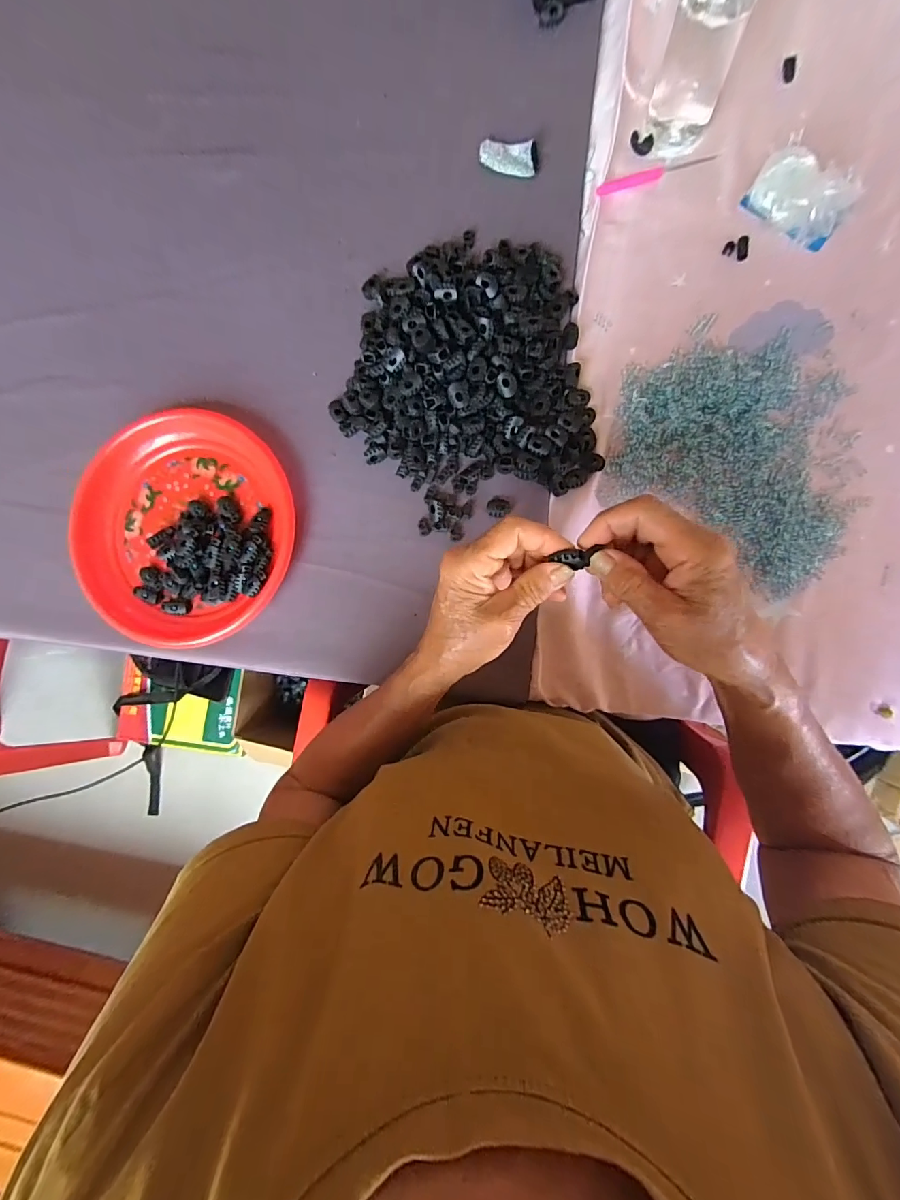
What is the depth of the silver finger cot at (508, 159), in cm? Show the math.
Opposite edges: (478, 159), (538, 159)
Real size: about 5.8 cm
Size in pixels = 538 - 478 = 60 px
Focal length: about 440 px
Distance from the camera = focal length * real size / size in pixels = 440 * 5.8 / 60 = 42.5 cm
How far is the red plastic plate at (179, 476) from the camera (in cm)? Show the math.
Opposite edges: (182, 408), (182, 650)
Real size: about 23.6 cm
Size in pixels = 650 - 408 = 242 px
Distance from the camera = focal length * real size / size in pixels = 440 * 23.6 / 242 = 42.9 cm
